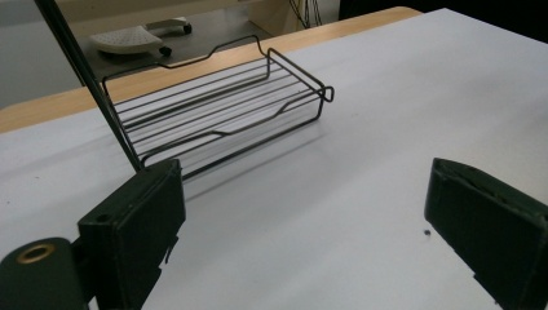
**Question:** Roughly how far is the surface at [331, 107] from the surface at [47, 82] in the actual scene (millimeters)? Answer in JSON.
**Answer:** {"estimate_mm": 1292}

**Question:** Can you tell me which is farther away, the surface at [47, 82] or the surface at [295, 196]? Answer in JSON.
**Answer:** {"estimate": "surface at [47, 82]"}

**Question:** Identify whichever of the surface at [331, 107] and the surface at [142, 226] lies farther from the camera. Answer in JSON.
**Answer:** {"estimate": "surface at [331, 107]"}

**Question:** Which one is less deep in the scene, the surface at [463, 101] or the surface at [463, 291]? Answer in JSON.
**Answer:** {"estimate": "surface at [463, 291]"}

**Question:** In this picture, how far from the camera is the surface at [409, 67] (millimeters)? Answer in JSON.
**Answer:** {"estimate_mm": 419}

